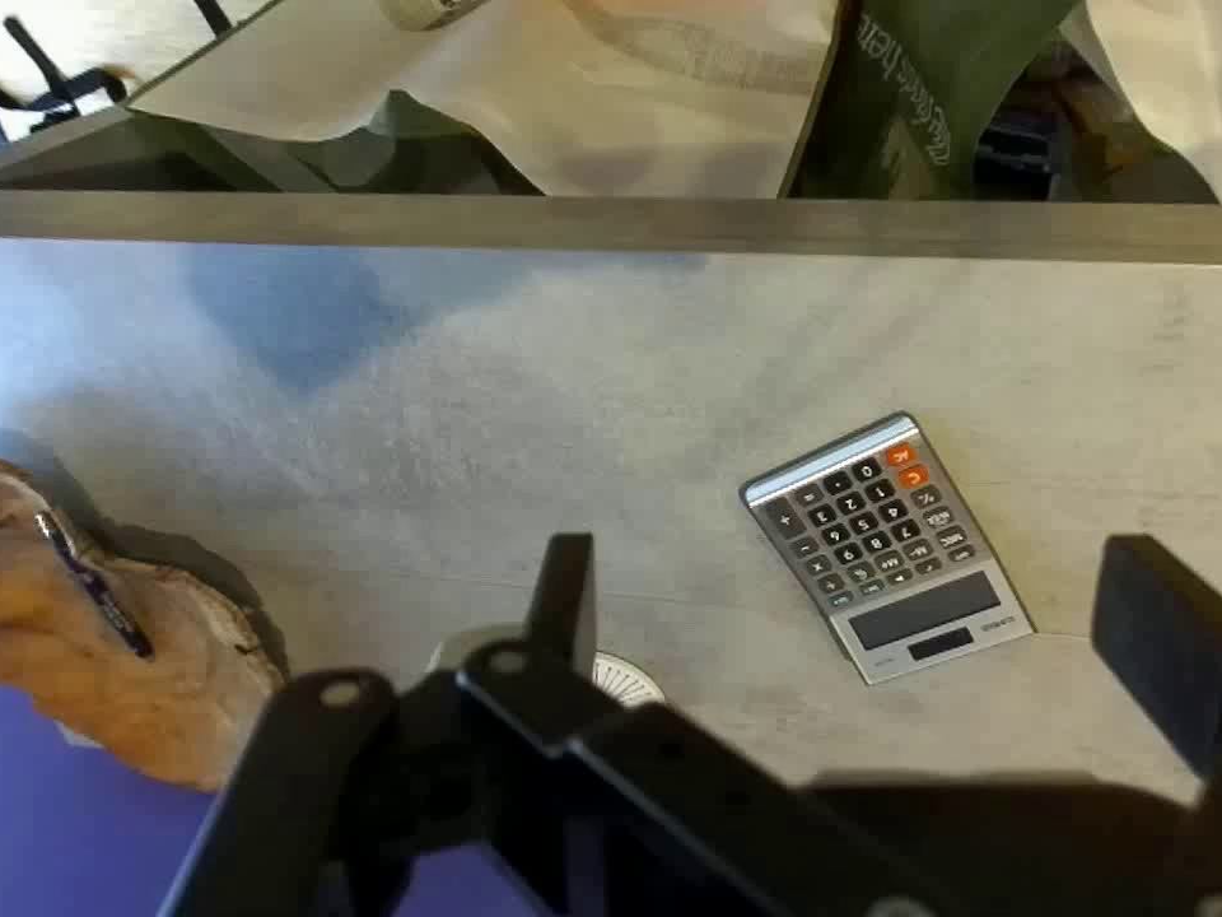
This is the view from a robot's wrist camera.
Edge to edge, the calculator spans 4 inches.
